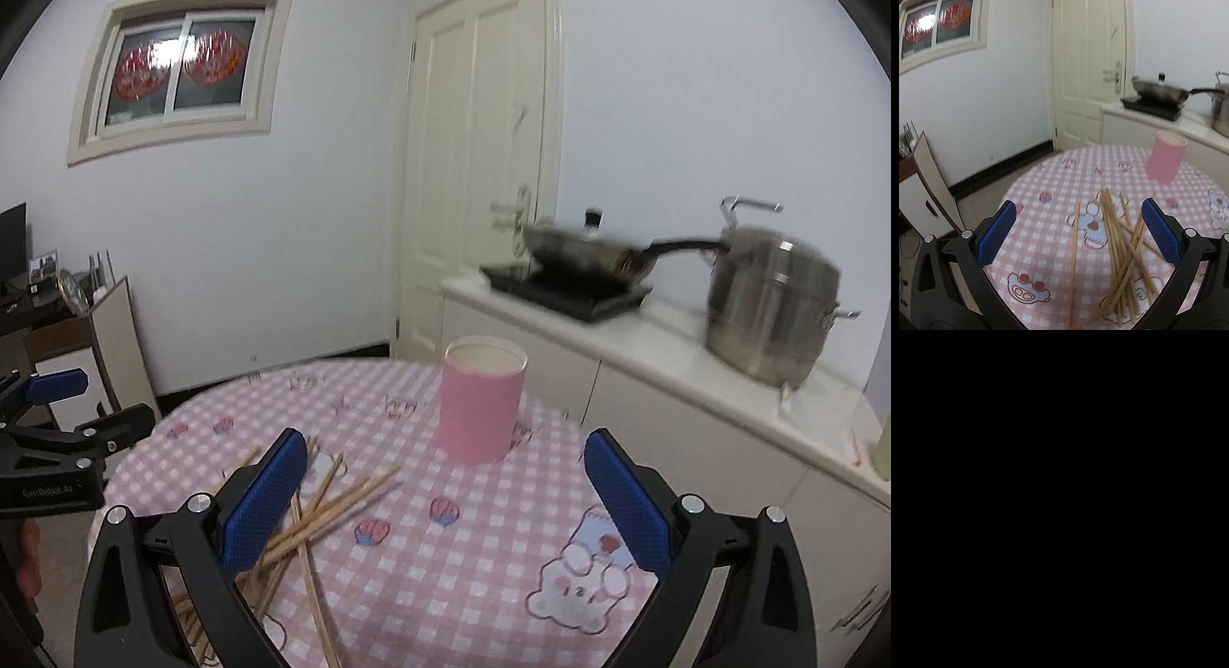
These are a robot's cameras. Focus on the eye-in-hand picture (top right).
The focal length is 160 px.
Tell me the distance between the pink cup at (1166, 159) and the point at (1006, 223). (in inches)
Just about 13 inches.
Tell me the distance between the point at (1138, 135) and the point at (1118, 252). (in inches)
Just about 20 inches.
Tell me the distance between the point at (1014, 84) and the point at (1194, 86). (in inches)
Just about 58 inches.
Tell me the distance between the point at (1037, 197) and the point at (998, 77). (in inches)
Just about 52 inches.
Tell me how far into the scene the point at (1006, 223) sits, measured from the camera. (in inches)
4 inches from the camera.
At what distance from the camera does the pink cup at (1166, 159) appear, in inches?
It's 11 inches away.
